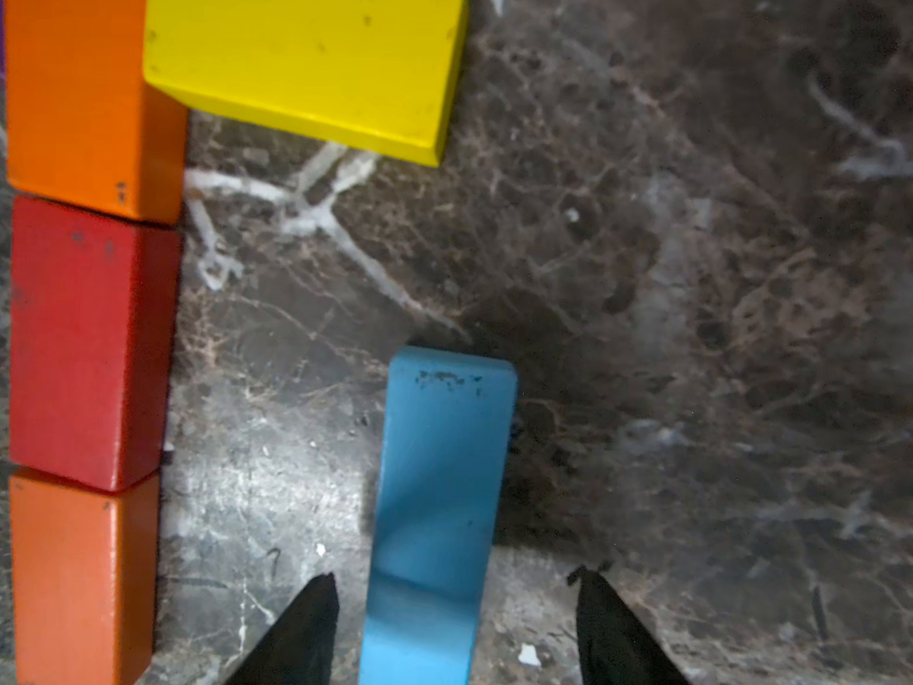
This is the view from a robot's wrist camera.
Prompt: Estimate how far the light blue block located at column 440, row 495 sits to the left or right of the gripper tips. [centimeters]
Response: left 0.3

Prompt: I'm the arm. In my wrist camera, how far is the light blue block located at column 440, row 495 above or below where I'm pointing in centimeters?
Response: up 2.1

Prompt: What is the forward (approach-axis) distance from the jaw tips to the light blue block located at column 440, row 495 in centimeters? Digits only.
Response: 0.8

